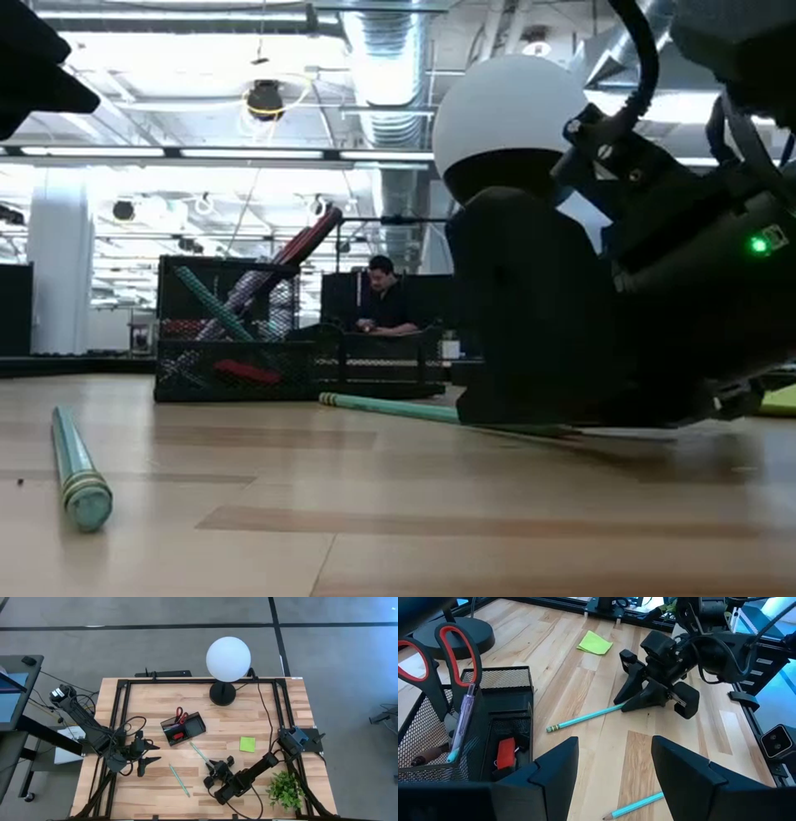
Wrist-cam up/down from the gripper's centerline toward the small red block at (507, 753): down
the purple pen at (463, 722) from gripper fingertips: 16.6 cm
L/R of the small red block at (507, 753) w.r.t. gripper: left
